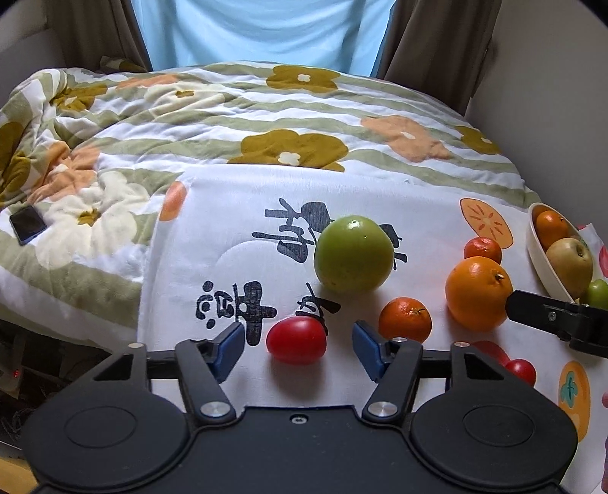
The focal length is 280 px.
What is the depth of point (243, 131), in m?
0.666
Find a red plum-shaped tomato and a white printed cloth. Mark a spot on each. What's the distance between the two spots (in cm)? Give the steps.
Red plum-shaped tomato: pixel (296, 340), depth ≈ 15.9 cm
White printed cloth: pixel (236, 198), depth ≈ 24.8 cm
Offset in the image plane ≈ 11.8 cm
Depth offset = 24.8 − 15.9 = 8.9 cm
Distance = √(offset in the image plane² + depth offset²) = √(11.8² + 8.9²) = 14.8 cm
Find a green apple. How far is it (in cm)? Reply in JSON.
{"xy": [353, 253], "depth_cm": 17.5}
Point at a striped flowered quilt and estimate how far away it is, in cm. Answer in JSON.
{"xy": [228, 114], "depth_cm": 71.6}
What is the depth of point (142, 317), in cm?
16.1
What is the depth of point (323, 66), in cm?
122.6
